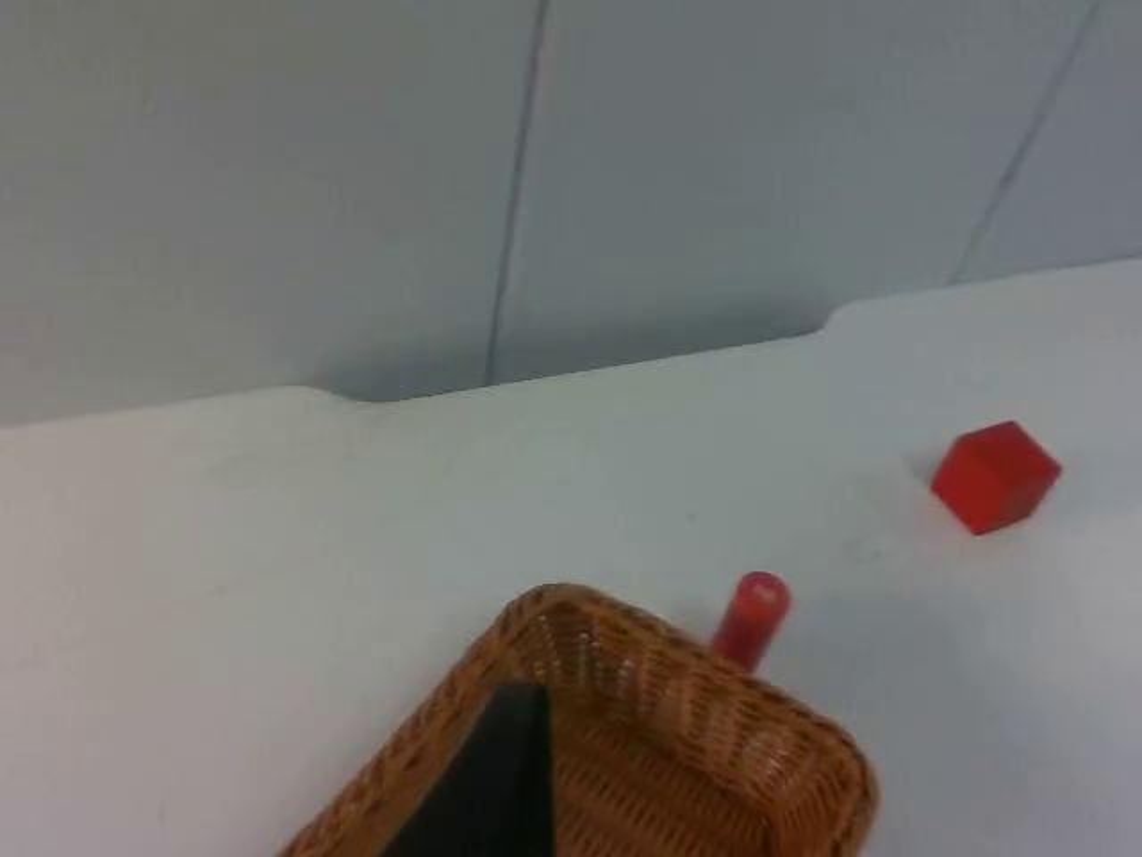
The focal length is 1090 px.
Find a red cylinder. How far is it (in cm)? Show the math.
Location: (759, 606)
Edges: (729, 605), (776, 631)
Size in pixels = √((776 − 729)² + (631 − 605)²) = 54 px
True size ≈ 2.9 cm
Depth = focal length × true size ÷ size in pixels = 1090 × 2.9 ÷ 54 = 58.5 cm
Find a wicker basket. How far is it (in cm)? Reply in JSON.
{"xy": [684, 757], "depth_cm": 56.8}
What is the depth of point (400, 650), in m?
0.594
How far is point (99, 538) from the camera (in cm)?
62.1
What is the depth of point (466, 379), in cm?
80.0
